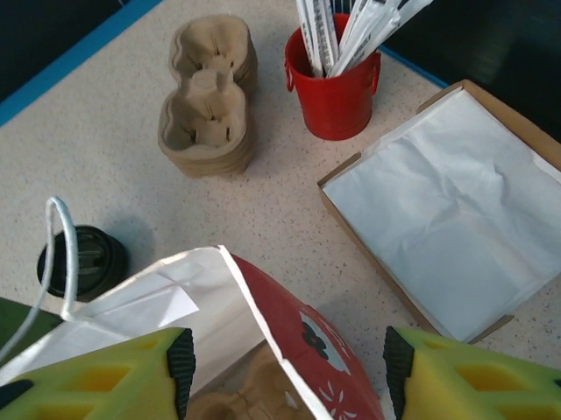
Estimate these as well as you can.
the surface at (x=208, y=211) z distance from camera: 45.8 centimeters
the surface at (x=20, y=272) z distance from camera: 49.0 centimeters
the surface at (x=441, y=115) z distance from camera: 38.4 centimeters
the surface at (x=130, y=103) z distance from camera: 56.7 centimeters
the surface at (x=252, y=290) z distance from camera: 14.6 centimeters
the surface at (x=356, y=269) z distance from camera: 38.8 centimeters
